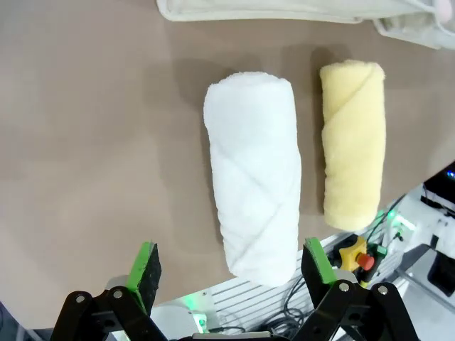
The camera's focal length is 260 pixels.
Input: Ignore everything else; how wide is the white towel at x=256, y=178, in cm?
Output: roughly 8.5cm
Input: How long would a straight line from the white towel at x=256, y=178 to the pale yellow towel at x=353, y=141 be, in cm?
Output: They're about 13.9cm apart.
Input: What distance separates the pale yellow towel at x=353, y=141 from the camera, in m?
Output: It's roughly 0.271m from the lens.
